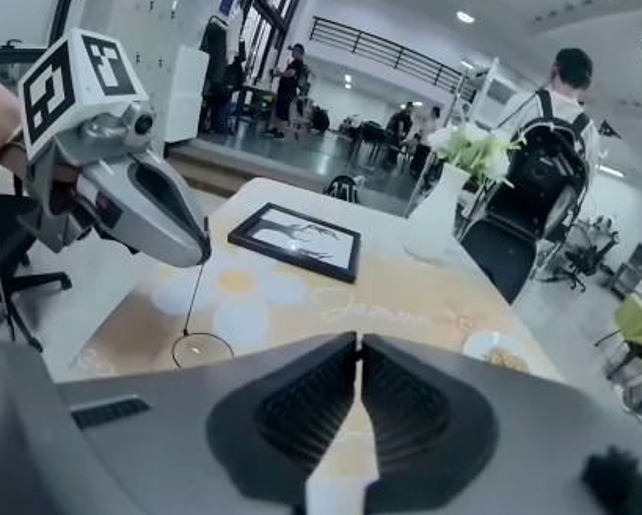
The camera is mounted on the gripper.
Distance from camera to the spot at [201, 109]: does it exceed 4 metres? No.
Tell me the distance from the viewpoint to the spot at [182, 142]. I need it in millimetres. It's about 2338 millimetres away.
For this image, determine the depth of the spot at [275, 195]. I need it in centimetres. Roughly 54.7 centimetres.
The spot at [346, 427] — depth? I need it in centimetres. 18.9 centimetres.
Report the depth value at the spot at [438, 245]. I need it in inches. Maybe 17.5 inches.
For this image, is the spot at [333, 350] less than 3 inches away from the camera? No.
